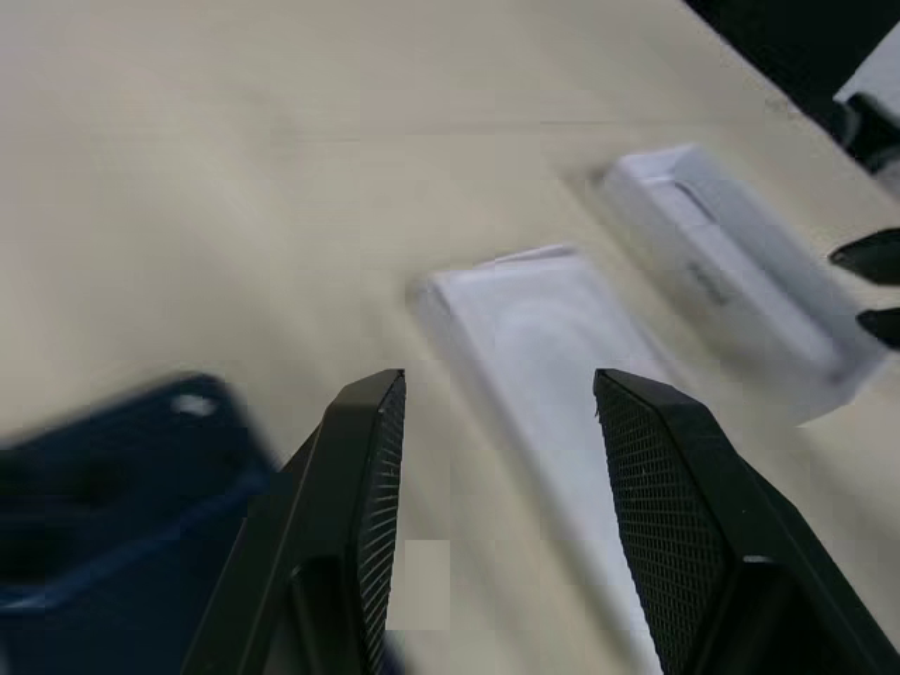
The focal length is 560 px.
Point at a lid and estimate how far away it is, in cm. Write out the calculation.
Position in the image: (717, 267)
Edge pixels: (622, 156), (854, 393)
Span in the image = sqrt((854 - 622)^2 + (393 - 156)^2) = 332 px
Actual span: about 18.5 cm
Distance from the camera = focal length * actual span / span in the image = 560 * 18.5 / 332 = 31.2 cm
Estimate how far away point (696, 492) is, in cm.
6.5
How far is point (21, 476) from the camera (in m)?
0.139
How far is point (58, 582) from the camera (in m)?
0.131
